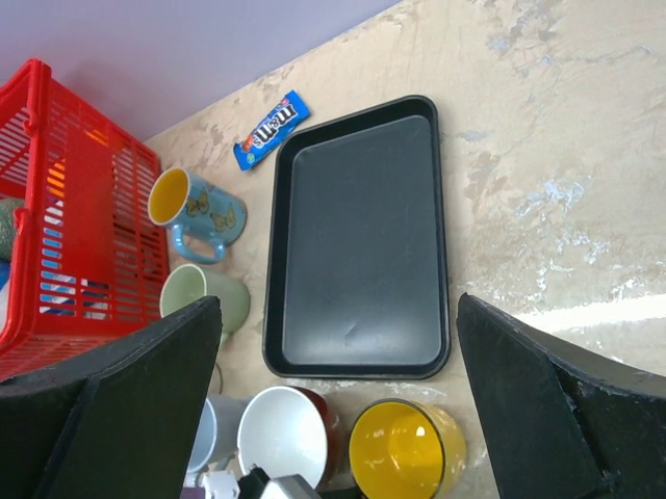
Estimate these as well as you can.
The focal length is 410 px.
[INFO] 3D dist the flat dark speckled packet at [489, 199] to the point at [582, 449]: flat dark speckled packet not visible
[INFO] the blue candy packet camera distance: 62.9 cm
